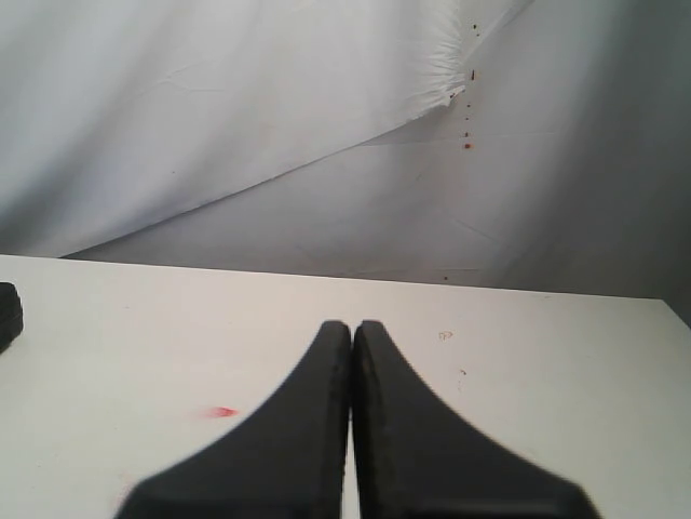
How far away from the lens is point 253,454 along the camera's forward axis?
64 mm

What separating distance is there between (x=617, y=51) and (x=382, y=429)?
2.959 feet

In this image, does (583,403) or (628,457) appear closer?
(628,457)

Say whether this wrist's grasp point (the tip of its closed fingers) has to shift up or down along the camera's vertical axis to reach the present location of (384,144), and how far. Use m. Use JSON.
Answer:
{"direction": "up", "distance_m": 0.187}

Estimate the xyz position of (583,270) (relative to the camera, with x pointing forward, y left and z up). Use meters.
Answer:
(0.945, -0.422, -0.060)

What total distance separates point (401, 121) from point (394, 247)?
0.223m

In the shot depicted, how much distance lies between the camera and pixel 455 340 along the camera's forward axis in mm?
571

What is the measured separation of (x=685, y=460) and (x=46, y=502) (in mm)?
482

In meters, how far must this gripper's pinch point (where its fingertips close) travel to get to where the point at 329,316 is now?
0.491

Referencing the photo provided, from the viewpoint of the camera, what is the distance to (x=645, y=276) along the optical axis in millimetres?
941

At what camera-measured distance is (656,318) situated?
24.98 inches

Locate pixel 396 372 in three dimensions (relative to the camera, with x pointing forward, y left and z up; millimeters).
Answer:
(91, -9, -23)

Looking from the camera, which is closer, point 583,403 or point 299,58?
point 583,403

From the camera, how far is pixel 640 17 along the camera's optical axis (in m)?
0.797

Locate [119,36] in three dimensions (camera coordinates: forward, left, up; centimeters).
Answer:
(82.3, 34.5, 30.7)

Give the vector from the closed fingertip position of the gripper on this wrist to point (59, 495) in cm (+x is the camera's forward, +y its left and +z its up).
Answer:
(25.3, 20.0, -14.6)

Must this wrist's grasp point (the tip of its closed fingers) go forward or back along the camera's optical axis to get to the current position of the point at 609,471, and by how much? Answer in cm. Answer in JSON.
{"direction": "forward", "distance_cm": 29.6}

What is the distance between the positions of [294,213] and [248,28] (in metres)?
0.306

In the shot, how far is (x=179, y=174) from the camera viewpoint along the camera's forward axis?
0.913 metres

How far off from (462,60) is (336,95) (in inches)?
7.94

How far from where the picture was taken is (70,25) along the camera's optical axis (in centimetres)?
81.6

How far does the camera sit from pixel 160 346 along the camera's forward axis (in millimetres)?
546

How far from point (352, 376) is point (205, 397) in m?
0.410

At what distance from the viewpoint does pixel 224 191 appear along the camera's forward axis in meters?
0.925

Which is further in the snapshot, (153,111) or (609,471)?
(153,111)

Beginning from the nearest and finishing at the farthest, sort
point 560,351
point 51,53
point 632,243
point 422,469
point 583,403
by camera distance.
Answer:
point 422,469
point 583,403
point 560,351
point 51,53
point 632,243

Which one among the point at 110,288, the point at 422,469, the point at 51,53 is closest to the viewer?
the point at 422,469
